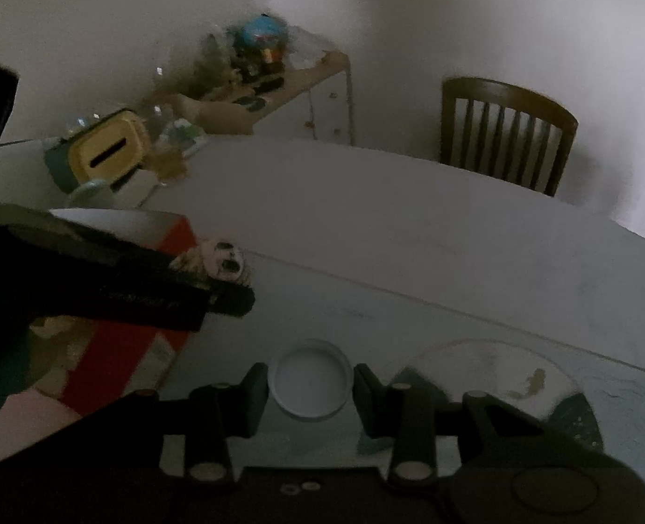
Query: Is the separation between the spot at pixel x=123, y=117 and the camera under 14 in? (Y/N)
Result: N.
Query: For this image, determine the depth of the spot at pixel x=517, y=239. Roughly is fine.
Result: About 42 cm.
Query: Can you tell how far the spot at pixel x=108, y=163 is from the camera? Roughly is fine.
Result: About 57 cm.
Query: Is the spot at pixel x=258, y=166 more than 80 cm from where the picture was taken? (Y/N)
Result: N.
